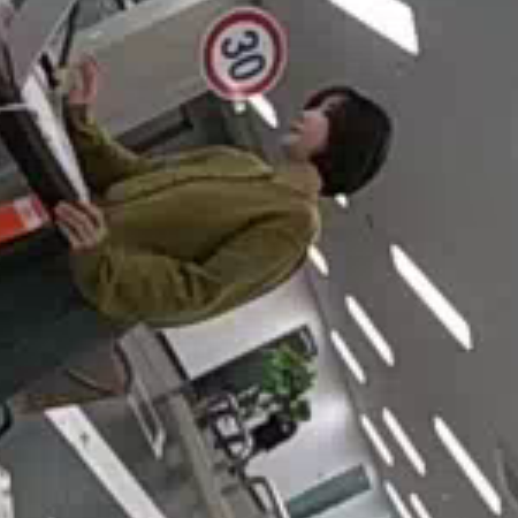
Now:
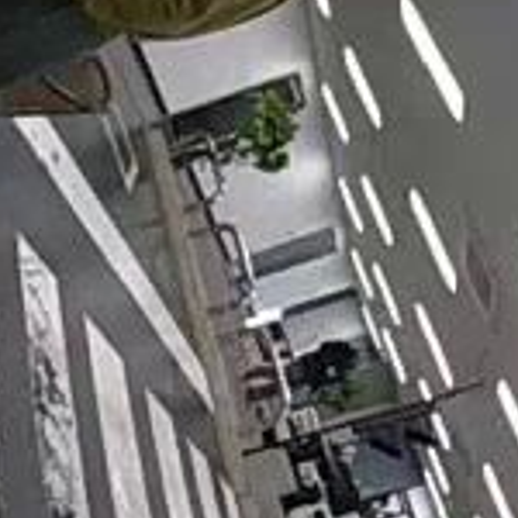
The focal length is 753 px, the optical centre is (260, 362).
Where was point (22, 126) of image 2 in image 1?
[51, 415]
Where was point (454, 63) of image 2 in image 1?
[452, 297]
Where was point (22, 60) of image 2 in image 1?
[45, 361]
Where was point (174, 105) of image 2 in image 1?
[193, 370]
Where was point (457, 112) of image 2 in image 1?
[465, 339]
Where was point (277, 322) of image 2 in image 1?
out of view
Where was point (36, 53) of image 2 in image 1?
[58, 353]
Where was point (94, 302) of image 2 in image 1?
out of view
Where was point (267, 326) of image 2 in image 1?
out of view
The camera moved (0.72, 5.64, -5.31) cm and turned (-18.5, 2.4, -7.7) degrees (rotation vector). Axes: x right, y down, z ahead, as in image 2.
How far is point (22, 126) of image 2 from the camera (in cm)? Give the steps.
In image 1: (51, 415)
Lens distortion: small
Without the rotation = (51, 415) rotated by (18.5, -2.4, 7.7) degrees = (20, 135)
Disparity in y = 135 - 126 = 9 px, too small to triangulate
Estimated depth ≈ 405.1 cm
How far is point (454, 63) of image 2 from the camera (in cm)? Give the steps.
In image 1: (452, 297)
Lens distortion: small
Without the rotation = (452, 297) rotated by (18.5, -2.4, 7.7) degrees = (457, 66)
Disparity in x = 457 - 454 = 3 px, too small to triangulate
Estimated depth ≈ 545.8 cm
